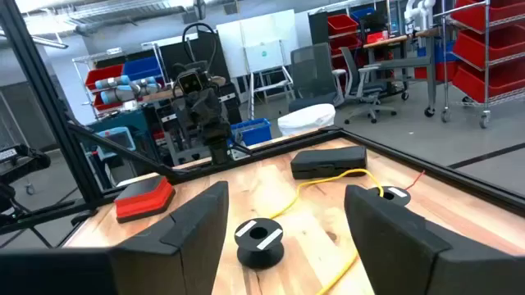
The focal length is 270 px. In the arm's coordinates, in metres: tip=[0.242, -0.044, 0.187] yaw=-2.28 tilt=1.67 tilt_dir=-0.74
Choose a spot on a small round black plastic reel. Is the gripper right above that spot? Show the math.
Small round black plastic reel: at (259, 232)
Spot straight below the gripper: below the image
Offset right in the image ≈ -0.056 m
Offset up in the image ≈ 0.235 m
Image right, in the arm's axes = (cos(yaw), sin(yaw)) = (cos(-2.28), sin(-2.28)) = (-0.651, -0.759)
Image up, in the arm's axes = (-sin(yaw), cos(yaw)) = (0.759, -0.651)
Move = offset right × image right + offset up × image up = -0.056 × (-0.651, -0.759) + 0.235 × (0.759, -0.651) = (0.215, -0.110) m
New position = tip + move = (0.242, -0.044) + (0.215, -0.110) = (0.457, -0.154) m
Distance to move = √(0.215² + (-0.110)²) = 0.242 m
Lined up (within 0.02 m)? 0.242 ≥ 0.02, so no
